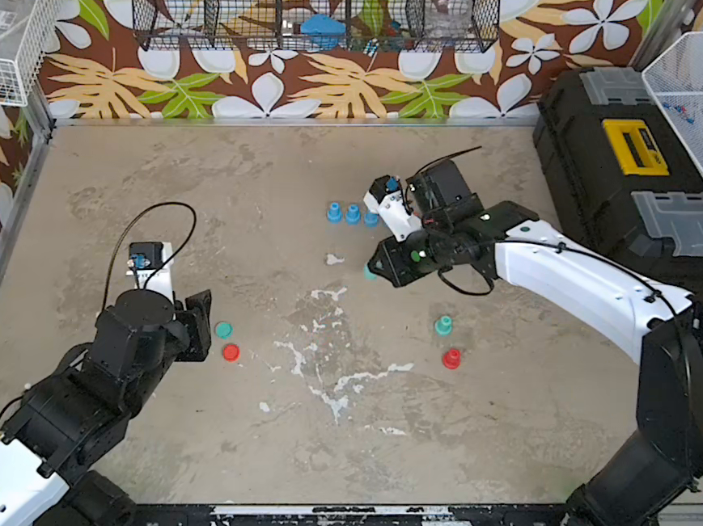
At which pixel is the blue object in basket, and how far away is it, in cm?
(323, 29), 96.5 cm
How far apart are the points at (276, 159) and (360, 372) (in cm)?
44.7
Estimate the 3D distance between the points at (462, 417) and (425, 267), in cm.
26.2
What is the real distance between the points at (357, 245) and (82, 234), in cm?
49.3
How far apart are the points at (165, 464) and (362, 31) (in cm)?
77.8
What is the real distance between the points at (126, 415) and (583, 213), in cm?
76.7
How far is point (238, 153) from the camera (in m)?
1.184
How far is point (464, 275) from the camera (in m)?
1.008
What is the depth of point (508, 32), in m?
1.107
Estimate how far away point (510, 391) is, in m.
0.890
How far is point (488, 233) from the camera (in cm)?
63.5
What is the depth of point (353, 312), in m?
0.967
